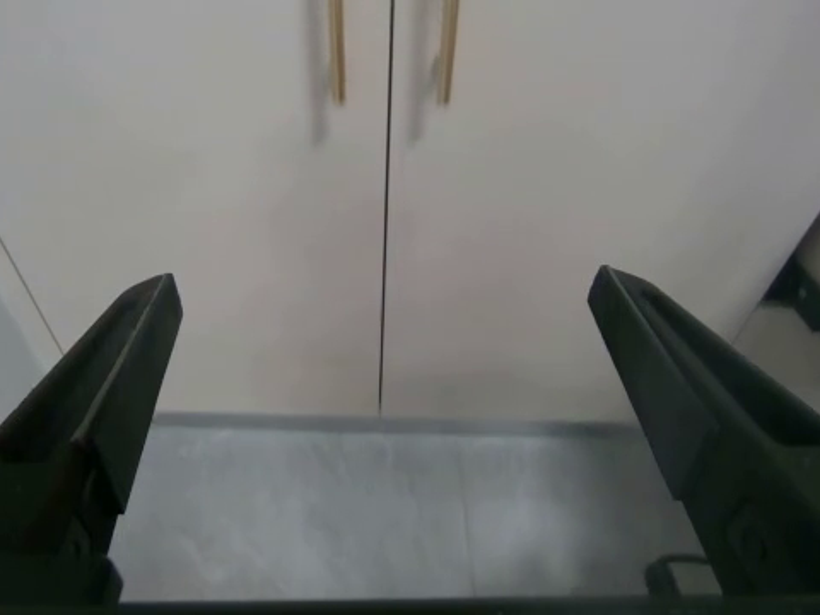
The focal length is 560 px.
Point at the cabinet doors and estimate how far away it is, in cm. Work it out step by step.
Location: (520, 204)
Endpoints: (392, 210), (819, 210)
Size in the image = 819 - 392 = 427 px
Actual size ≈ 37.8 cm
Depth = focal length · actual size / size in the image = 560 · 37.8 / 427 = 49.6 cm
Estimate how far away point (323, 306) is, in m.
0.602
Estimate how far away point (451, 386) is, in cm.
68.8
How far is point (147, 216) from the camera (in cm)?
53.0
